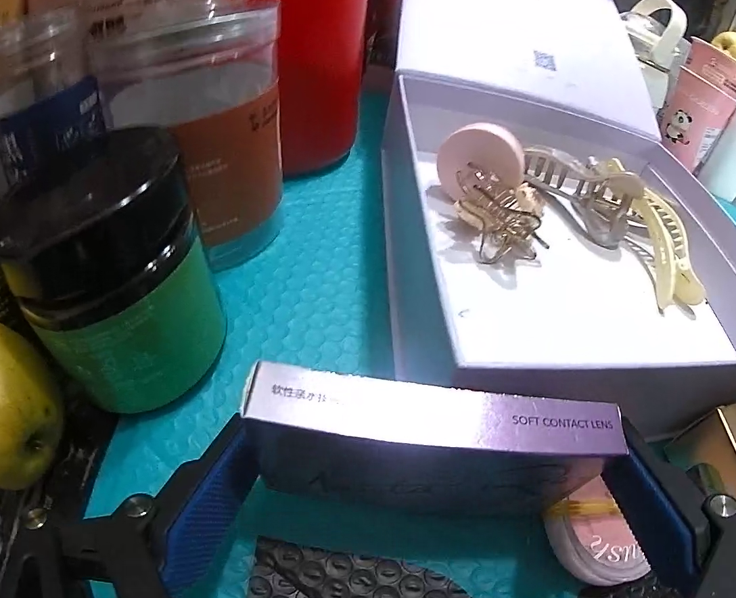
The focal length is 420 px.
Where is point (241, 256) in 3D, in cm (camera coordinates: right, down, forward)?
(-6.0, -2.0, 18.8)

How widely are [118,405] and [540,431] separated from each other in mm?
133

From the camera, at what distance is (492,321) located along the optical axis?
181 millimetres

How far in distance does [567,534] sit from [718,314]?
0.21 meters

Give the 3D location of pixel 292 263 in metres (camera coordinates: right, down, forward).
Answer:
(-0.036, -0.017, 0.195)

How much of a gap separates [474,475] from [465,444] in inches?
0.68

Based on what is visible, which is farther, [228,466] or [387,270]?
[387,270]

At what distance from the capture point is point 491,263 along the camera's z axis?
0.21 m

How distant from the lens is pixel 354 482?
103 mm

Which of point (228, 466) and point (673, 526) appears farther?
point (228, 466)

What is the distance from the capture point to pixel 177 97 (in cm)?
12.8

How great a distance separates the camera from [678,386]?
4.27 inches

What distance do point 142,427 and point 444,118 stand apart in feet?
0.83

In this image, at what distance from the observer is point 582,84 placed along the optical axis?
10.22 inches

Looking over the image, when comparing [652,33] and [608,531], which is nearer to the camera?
[608,531]

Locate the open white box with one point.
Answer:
(605, 362)

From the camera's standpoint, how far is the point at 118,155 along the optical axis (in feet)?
0.35

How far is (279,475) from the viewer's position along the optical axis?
0.356 ft
